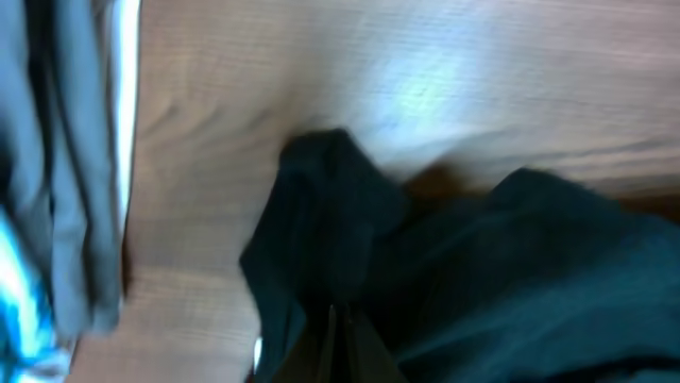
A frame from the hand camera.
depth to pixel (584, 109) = 229mm
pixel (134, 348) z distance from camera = 271mm
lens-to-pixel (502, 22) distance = 216mm
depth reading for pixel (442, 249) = 231mm
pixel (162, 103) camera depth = 227mm
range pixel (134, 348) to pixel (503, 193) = 305mm
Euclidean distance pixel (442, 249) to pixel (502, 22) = 150mm
